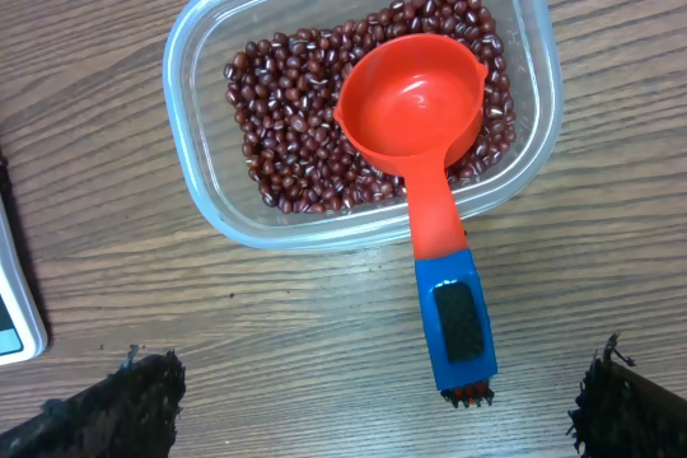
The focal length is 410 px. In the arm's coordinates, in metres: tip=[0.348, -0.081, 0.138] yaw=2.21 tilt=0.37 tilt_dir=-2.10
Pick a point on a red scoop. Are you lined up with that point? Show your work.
Red scoop: at (415, 102)
Going straight down, the gripper lands at: (424, 265)
Gap right in the picture ≈ -0.004 m
Gap up in the picture ≈ 0.087 m
Picture right, in the arm's axes = (cos(yaw), sin(yaw)) = (cos(2.21), sin(2.21)) = (-0.597, 0.803)
Picture up, in the arm's axes = (-sin(yaw), cos(yaw)) = (-0.803, -0.597)
Move = gap right × picture right + gap up × picture up = -0.004 × (-0.597, 0.803) + 0.087 × (-0.803, -0.597) = (-0.067, -0.055) m
Target = tip + move = (0.348, -0.081) + (-0.067, -0.055) = (0.281, -0.136) m
Distance to move = √((-0.067)² + (-0.055)²) = 0.087 m
Lined up (within 0.02 m)? 0.087 ≥ 0.02, so no
